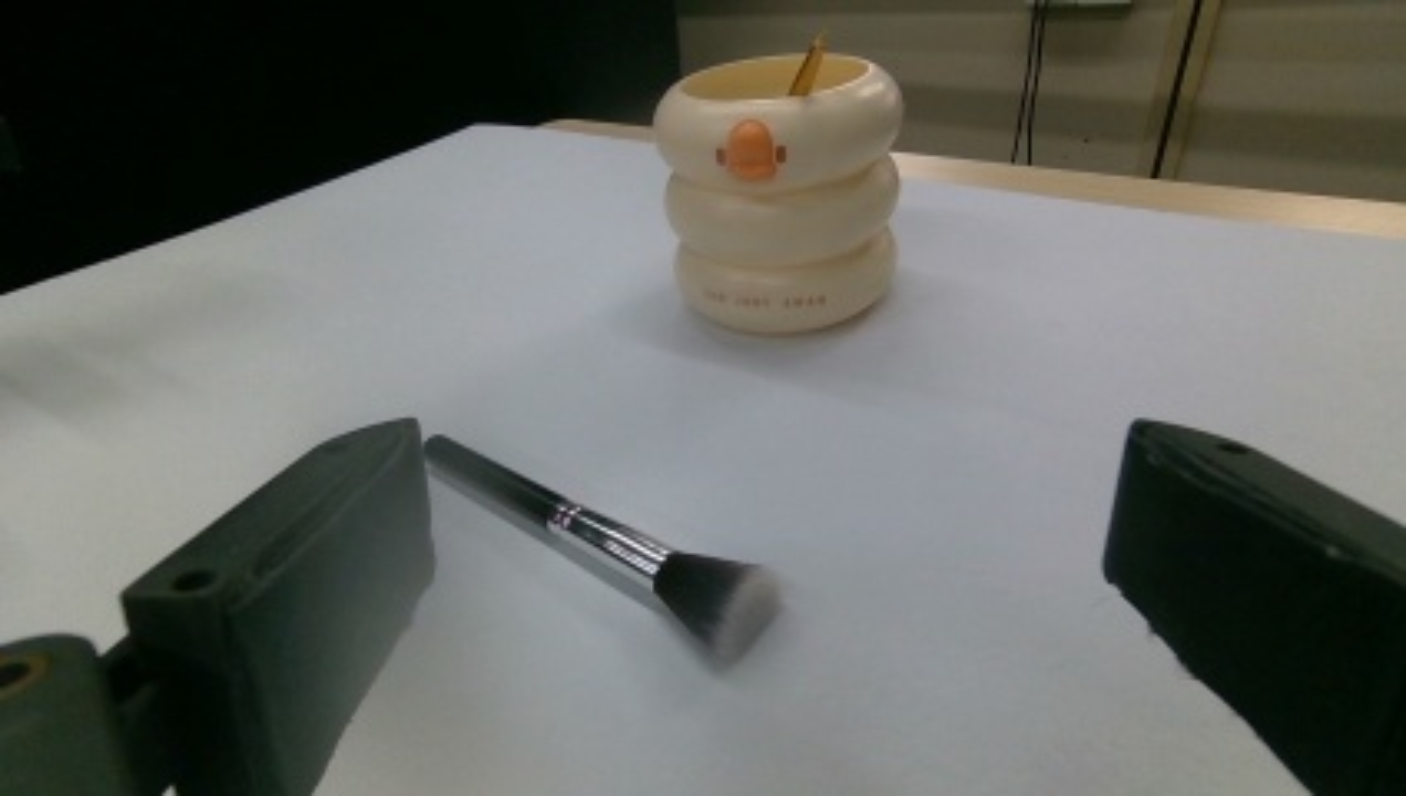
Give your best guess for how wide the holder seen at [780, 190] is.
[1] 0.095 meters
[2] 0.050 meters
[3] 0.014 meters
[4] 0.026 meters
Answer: 1
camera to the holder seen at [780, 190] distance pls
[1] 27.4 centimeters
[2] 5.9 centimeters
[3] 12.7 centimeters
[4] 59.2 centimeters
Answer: 1
